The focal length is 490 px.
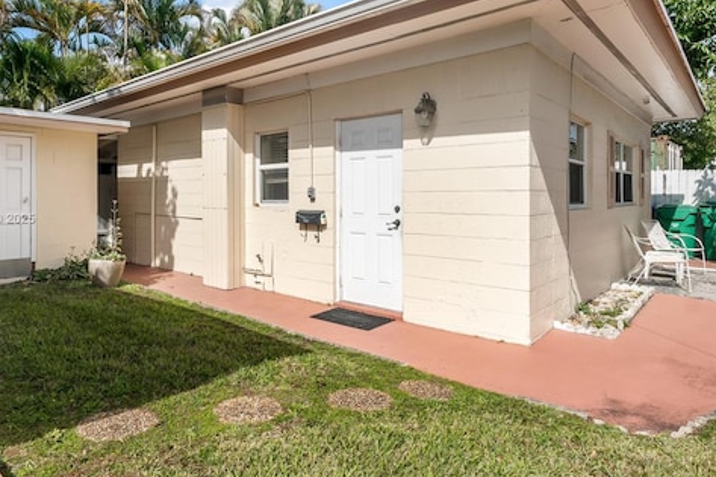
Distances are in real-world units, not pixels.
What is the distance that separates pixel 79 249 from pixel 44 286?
1139mm

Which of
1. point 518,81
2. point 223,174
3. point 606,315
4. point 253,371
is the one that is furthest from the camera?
point 223,174

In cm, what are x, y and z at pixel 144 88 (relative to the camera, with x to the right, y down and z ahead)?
(-318, -223, 702)

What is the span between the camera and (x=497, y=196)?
4529 mm

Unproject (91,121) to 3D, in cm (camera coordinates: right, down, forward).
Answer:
(-408, -179, 719)

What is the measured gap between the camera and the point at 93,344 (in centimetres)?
423

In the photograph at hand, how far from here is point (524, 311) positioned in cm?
446

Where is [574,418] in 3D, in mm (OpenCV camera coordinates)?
(1289, 1074, 3085)

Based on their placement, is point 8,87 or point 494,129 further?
point 8,87

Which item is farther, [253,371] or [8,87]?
[8,87]

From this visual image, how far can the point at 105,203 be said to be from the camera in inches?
398

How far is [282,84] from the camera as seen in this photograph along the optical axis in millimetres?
6182

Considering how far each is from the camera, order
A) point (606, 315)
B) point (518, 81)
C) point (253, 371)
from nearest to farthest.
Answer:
point (253, 371) < point (518, 81) < point (606, 315)

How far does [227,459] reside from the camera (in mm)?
2442

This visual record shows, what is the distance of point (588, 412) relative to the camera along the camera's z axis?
10.6ft

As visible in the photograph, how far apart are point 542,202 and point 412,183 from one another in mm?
1238

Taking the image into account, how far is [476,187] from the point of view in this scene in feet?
15.3

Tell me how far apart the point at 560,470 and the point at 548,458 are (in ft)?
0.35

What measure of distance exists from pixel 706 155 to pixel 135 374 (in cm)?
1761

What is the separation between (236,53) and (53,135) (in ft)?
12.7

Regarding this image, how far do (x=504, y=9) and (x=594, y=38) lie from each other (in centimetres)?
138

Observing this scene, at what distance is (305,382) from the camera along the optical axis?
3500mm

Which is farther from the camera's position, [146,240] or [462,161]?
[146,240]
